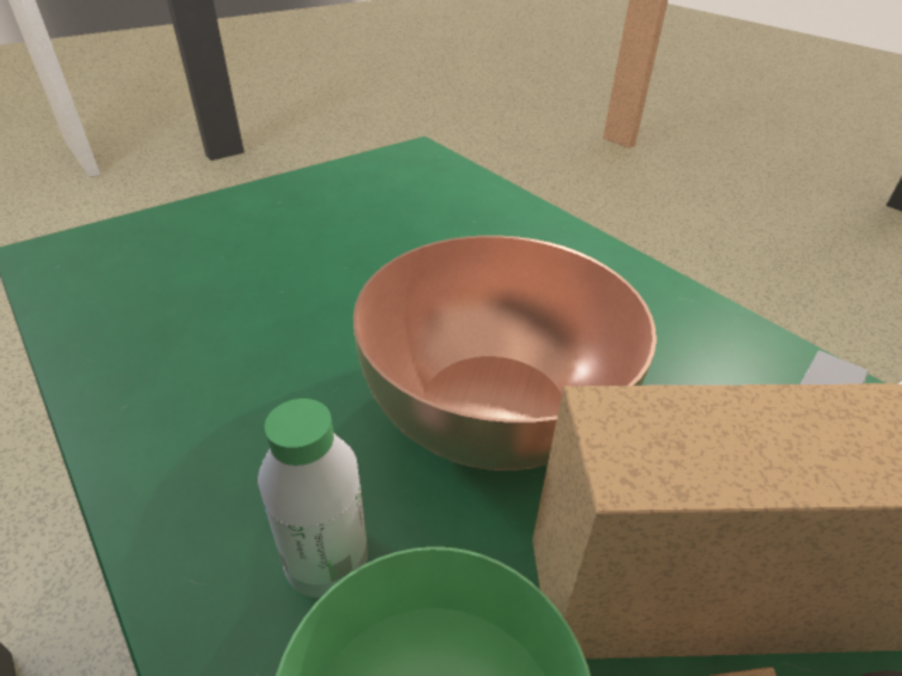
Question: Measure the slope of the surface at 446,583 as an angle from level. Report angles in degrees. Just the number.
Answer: 89

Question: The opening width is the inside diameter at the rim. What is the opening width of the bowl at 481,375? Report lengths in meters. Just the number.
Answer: 0.189

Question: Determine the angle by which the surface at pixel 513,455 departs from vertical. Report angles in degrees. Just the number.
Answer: 13

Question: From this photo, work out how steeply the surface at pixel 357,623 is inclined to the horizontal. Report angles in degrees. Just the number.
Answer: 88

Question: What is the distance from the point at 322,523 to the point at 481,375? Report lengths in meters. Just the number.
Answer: 0.207

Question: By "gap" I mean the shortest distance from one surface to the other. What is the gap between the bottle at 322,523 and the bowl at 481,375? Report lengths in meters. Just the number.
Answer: 0.041

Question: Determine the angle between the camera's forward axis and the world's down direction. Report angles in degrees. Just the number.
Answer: 50

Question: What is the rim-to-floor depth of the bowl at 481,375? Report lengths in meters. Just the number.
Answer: 0.086

